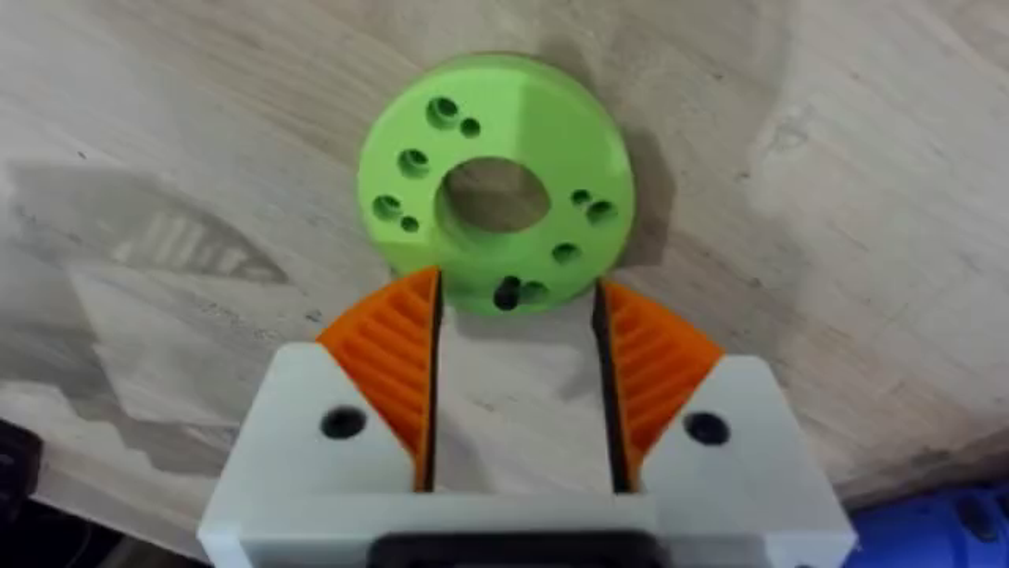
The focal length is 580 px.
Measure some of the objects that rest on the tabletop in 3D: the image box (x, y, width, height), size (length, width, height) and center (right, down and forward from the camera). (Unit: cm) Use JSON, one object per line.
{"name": "green ring", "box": [358, 55, 277, 259], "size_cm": [8.1, 7.9, 2.7], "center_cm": [-0.1, -3.3, 18.3]}

